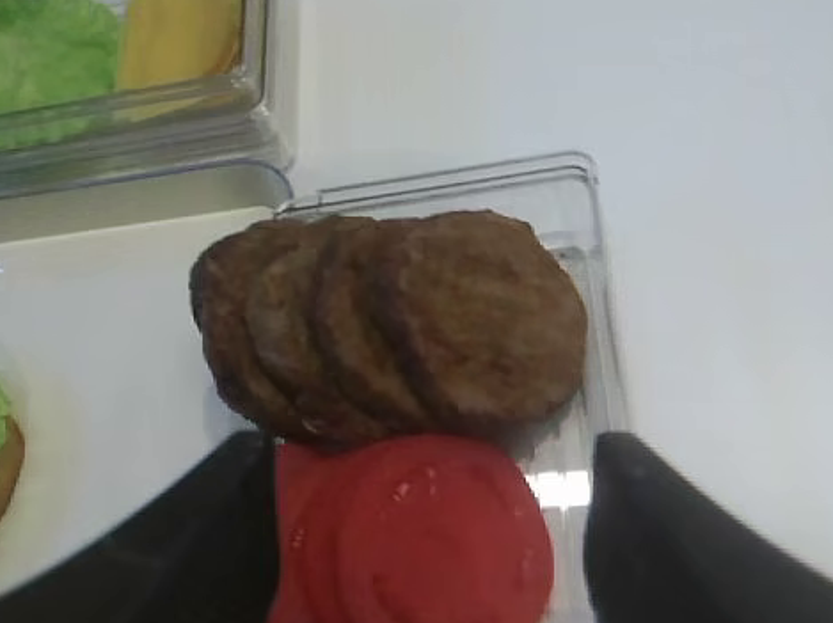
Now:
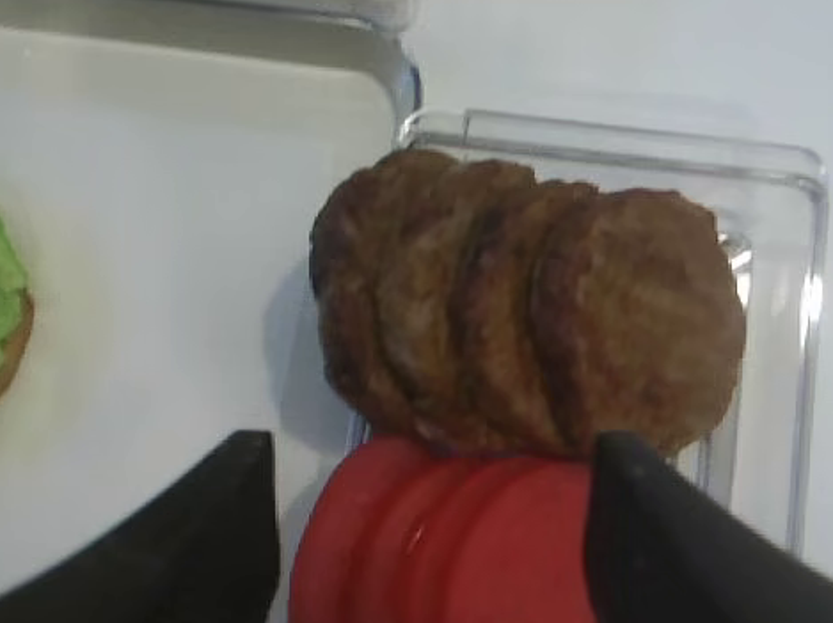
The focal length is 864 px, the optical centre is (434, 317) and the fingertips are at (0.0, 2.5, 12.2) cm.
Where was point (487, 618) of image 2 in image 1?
[387, 576]
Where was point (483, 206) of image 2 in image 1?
[328, 243]
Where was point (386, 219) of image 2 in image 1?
[247, 263]
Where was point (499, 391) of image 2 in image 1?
[355, 372]
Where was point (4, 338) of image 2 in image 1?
out of view
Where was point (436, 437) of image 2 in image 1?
[321, 430]
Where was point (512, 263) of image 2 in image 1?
[350, 274]
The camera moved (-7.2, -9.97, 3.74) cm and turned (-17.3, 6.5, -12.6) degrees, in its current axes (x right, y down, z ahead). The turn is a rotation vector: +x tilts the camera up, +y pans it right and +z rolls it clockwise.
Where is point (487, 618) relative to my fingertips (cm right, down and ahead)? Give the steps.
Match in image 1: (387, 576)
Lens distortion: small
With the camera's turn undone = (387, 576) rotated by (17.3, -6.5, 12.6) degrees = (266, 285)
Disparity in y = 285 - 618 = -333 px
Pixels from centre = 285 - 317 = -32 px
Depth = (focal length × move down - pixels from centre × move ahead) / disparity = (864 × (-9.97) - (-32) × 3.74) / (-333) = (-8614.08 - (-119.68)) / (-333) = -8494.4 / (-333) = 25.5 cm
Right of the camera = (x - centre x) × depth / focal length = (487 - 434) × 25.5 / 864 = 1.6 cm
Down from the camera = (y - centre y) × depth / focal length = (618 - 317) × 25.5 / 864 = 8.9 cm
Offset = (right, down, depth) - fingertips = (1.6, 8.9, 25.5) - (0.0, 2.5, 12.2) = (1.6, 6.4, 13.3) cm
Between the fingers? no
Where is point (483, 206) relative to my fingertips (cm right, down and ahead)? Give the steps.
Match in image 1: (328, 243)
Lens distortion: small
With the camera's turn undone = (328, 243) rotated by (17.3, -6.5, 12.6) degrees = (265, -74)
Disparity in y = -74 - 206 = -280 px
Pixels from centre = -74 - 317 = -391 px
Depth = (focal length × move down - pixels from centre × move ahead) / disparity = (864 × (-9.97) - (-391) × 3.74) / (-280) = (-8614.08 - (-1462.34)) / (-280) = -7151.74 / (-280) = 25.5 cm
Right of the camera = (x - centre x) × depth / focal length = (483 - 434) × 25.5 / 864 = 1.4 cm
Down from the camera = (y - centre y) × depth / focal length = (206 - 317) × 25.5 / 864 = -3.3 cm
Offset = (right, down, depth) - fingertips = (1.4, -3.3, 25.5) - (0.0, 2.5, 12.2) = (1.4, -5.8, 13.3) cm
Between the fingers? no
